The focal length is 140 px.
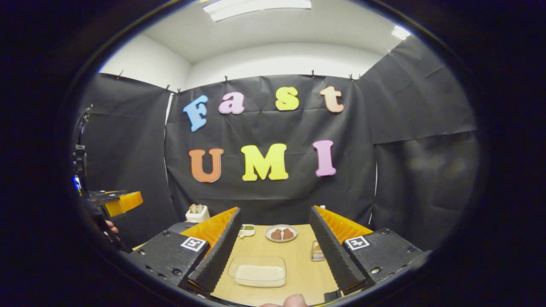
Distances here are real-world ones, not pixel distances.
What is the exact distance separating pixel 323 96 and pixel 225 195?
4.268ft

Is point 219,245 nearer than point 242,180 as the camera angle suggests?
Yes

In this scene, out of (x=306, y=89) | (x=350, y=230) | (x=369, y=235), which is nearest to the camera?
(x=369, y=235)

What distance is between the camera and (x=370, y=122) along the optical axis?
38.20 inches

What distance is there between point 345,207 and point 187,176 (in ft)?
4.499

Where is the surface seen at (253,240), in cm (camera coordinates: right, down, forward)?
(-11.9, 57.4, 67.7)

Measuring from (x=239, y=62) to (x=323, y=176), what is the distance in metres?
2.008

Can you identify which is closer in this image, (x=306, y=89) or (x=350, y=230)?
(x=350, y=230)

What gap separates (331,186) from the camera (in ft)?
3.268

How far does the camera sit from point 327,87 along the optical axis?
3.609 ft

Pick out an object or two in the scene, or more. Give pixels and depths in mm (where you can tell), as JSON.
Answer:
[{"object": "plate", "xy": [281, 233], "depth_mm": 736}, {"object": "chopstick holder", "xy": [316, 251], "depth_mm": 442}, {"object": "table", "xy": [298, 264]}]

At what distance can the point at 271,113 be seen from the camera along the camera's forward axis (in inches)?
42.81

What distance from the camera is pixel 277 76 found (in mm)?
1115

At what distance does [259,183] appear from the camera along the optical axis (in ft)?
3.417

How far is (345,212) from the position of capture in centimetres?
93.9

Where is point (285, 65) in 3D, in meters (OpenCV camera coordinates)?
(0.161, -1.350, 1.435)

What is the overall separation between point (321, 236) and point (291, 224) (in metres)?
1.047

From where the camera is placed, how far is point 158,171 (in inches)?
32.55
